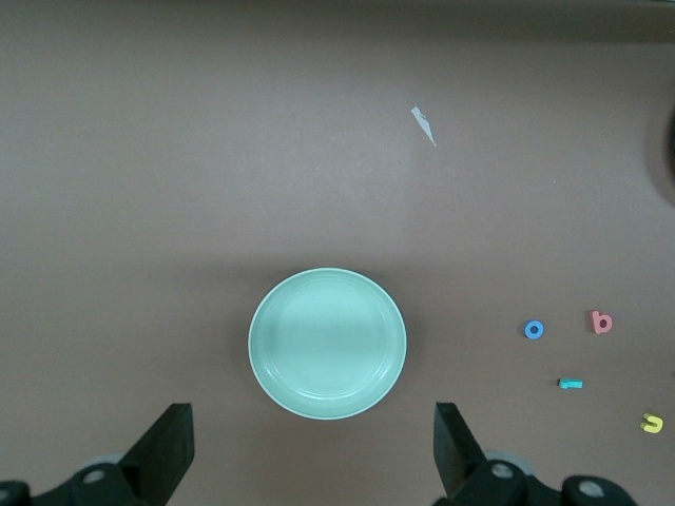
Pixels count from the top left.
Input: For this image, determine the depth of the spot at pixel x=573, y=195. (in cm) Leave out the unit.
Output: 53
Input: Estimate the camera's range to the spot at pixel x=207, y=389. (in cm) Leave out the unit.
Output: 55
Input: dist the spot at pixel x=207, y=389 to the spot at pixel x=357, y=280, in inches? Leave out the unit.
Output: 10
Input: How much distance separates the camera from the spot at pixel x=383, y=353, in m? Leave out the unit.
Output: 0.54
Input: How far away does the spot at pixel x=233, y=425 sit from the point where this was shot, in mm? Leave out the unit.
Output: 554
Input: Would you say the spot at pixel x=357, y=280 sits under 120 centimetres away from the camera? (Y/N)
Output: Y
